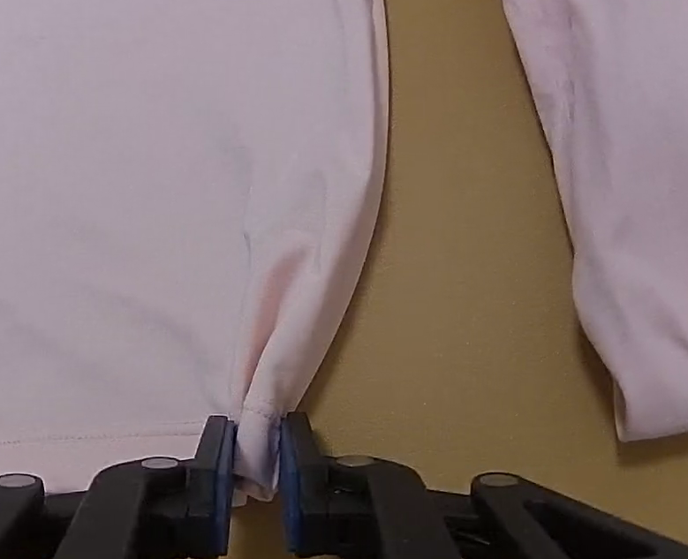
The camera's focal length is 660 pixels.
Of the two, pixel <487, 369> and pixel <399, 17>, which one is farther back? Pixel <399, 17>
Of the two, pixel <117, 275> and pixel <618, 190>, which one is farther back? Pixel <117, 275>
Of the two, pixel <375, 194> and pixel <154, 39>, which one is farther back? Pixel <154, 39>
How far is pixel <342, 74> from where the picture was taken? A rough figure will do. 20 centimetres
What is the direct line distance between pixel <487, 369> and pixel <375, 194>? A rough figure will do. 6 centimetres
